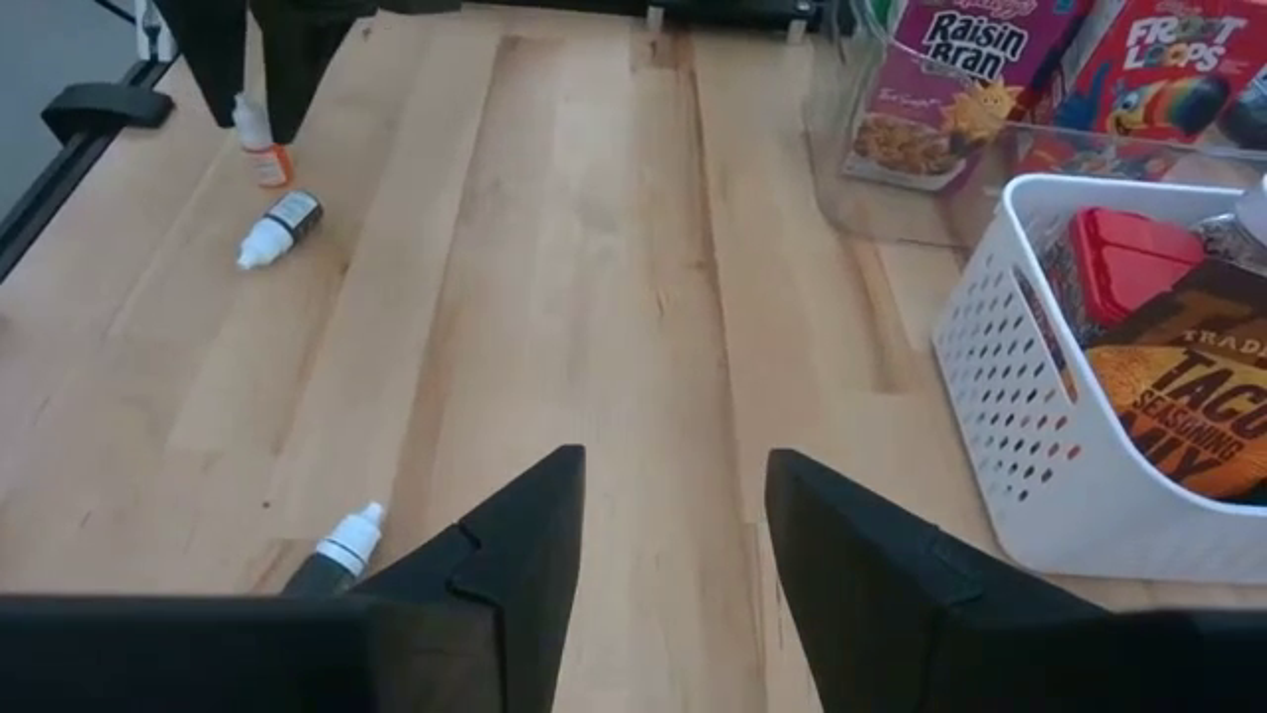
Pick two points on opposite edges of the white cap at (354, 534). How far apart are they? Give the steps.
Actual span ≈ 2.4 cm
Edge pixels: (338, 561), (375, 502)
Span in the image = √((375 - 338)² + (561 - 502)²) = 70 px
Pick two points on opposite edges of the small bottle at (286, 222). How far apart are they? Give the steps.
Actual span ≈ 4.8 cm
Edge pixels: (242, 267), (313, 196)
Span in the image = √((313 - 242)² + (267 - 196)²) = 100 px
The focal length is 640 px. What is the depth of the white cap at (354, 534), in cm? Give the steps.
Depth = focal length × actual span / span in the image = 640 × 2.4 / 70 = 21.9 cm
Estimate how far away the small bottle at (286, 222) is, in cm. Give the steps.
Depth = focal length × actual span / span in the image = 640 × 4.8 / 100 = 30.7 cm
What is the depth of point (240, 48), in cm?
31.0
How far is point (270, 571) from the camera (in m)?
0.228
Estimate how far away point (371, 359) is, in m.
0.284
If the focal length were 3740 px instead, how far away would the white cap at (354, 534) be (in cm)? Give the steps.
Depth = focal length × actual span / span in the image = 3740 × 2.4 / 70 = 128.2 cm
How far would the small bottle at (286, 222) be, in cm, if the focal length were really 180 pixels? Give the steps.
Depth = focal length × actual span / span in the image = 180 × 4.8 / 100 = 8.6 cm
